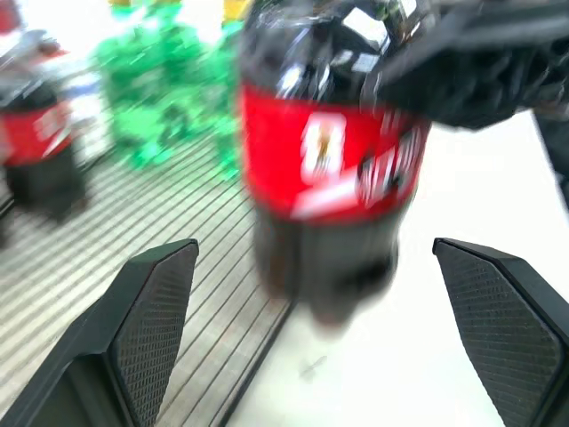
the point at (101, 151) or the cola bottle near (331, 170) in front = The cola bottle near (331, 170).
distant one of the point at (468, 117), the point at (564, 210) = The point at (564, 210).
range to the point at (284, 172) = 0.113 m.
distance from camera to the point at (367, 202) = 0.114 m.
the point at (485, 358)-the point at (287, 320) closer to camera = The point at (485, 358).
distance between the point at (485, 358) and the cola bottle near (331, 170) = 0.063 m.
